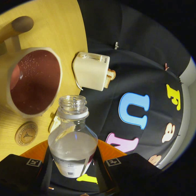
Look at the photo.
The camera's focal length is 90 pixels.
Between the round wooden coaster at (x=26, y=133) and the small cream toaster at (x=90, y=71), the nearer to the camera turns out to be the round wooden coaster.
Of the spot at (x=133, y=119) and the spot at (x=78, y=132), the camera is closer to the spot at (x=78, y=132).
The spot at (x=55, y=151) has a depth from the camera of seven centimetres.
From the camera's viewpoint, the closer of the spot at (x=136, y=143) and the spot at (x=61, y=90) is the spot at (x=61, y=90).
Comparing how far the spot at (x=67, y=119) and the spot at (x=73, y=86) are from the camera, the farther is the spot at (x=73, y=86).
